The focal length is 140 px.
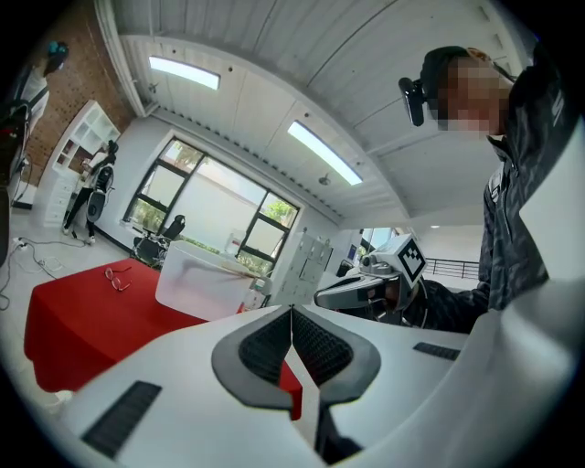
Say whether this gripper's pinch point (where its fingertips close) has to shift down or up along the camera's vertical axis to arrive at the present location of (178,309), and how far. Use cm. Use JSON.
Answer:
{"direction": "down", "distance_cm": 25.0}

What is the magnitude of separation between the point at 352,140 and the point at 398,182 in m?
1.233

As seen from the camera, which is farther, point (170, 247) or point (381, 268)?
point (170, 247)

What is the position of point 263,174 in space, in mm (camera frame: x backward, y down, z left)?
(-3062, -1437, 720)

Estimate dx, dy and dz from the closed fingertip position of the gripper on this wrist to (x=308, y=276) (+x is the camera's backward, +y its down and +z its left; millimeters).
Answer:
(-3052, 944, -333)

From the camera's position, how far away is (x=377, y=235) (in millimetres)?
5334

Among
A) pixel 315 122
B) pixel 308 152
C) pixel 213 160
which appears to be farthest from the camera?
pixel 213 160

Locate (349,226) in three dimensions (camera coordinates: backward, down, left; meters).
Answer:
(-3.749, -0.237, -1.582)

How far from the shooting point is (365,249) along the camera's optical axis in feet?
16.190

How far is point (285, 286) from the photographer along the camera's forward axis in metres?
2.917

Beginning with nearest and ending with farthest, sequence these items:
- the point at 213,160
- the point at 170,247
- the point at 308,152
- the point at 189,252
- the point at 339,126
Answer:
the point at 170,247, the point at 189,252, the point at 339,126, the point at 308,152, the point at 213,160

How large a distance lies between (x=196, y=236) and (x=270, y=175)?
7.298 ft

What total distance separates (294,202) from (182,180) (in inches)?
114.07

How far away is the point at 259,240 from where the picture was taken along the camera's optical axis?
347.9cm

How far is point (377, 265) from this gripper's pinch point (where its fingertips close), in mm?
173

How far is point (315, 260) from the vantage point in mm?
3248

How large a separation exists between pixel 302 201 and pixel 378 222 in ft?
6.557

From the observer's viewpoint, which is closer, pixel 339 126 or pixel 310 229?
pixel 339 126

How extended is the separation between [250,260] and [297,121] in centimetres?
309.7

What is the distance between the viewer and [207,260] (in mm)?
672

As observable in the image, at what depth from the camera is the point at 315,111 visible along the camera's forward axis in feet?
4.219

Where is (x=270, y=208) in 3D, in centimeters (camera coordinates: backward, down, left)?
(-354.8, -67.8, 63.1)

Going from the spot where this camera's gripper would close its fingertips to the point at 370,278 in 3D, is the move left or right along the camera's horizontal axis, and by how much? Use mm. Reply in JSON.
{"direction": "right", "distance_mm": 120}

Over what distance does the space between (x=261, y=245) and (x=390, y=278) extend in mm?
3483

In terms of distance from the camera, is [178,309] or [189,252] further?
[189,252]

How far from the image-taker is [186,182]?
2.585 metres

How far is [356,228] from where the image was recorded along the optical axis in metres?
3.496
